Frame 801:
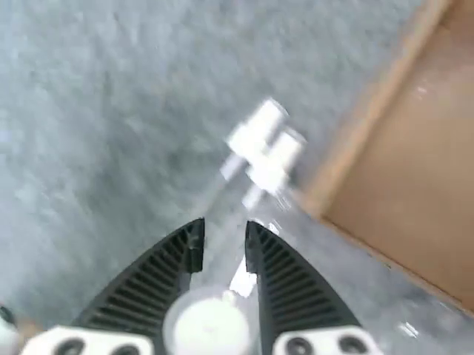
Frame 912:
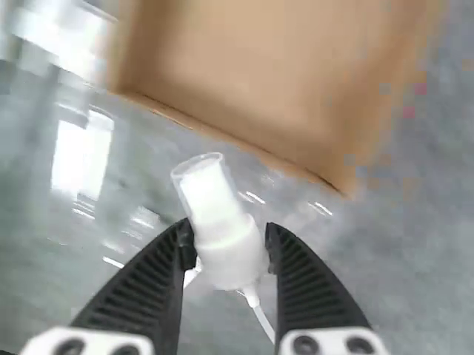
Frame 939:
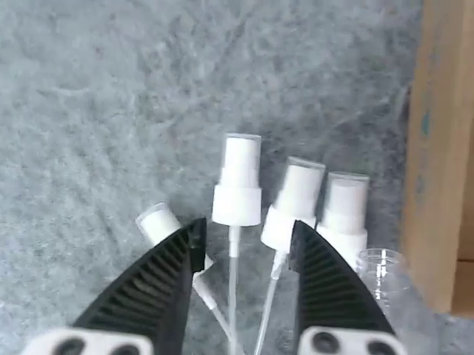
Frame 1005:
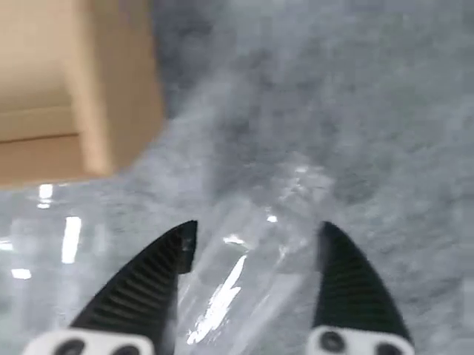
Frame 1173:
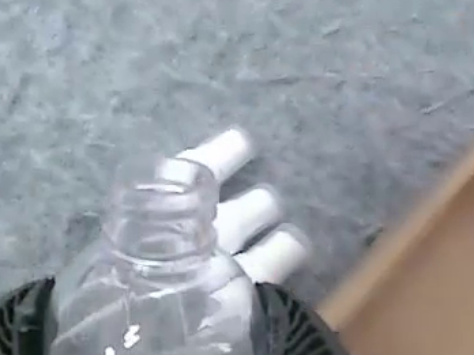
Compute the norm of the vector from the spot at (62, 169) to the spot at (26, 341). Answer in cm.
14.8 cm.

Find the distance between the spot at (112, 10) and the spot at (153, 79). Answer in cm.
4.2 cm.

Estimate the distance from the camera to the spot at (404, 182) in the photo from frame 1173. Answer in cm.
28.0 cm.

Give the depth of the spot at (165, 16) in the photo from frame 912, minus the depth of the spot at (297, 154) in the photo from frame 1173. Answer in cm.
-5.1 cm.

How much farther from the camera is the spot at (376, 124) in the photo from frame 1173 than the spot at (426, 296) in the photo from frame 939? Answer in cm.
17.7 cm.

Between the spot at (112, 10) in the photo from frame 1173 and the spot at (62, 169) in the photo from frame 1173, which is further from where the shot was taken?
The spot at (112, 10) in the photo from frame 1173.

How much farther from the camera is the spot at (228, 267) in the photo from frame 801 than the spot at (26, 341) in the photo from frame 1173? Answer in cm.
13.0 cm.

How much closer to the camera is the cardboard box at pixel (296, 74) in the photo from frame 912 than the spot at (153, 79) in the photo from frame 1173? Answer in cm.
4.1 cm.

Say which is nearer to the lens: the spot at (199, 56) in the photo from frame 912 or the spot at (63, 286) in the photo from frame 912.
The spot at (199, 56) in the photo from frame 912.

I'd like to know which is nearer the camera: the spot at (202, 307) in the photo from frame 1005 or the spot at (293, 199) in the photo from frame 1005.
The spot at (293, 199) in the photo from frame 1005.

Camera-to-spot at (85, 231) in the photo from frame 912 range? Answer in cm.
25.3 cm.

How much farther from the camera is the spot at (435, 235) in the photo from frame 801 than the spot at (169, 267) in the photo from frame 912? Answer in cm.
13.3 cm.

